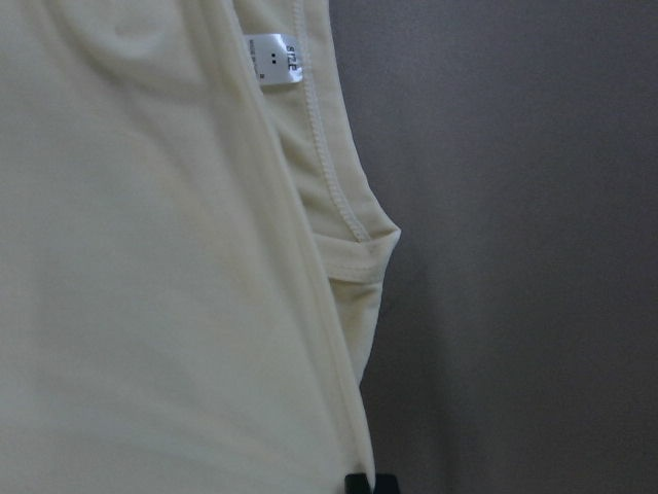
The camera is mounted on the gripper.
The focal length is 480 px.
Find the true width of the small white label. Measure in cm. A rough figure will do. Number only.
2
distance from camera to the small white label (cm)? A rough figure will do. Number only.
20
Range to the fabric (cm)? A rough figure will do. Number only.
18
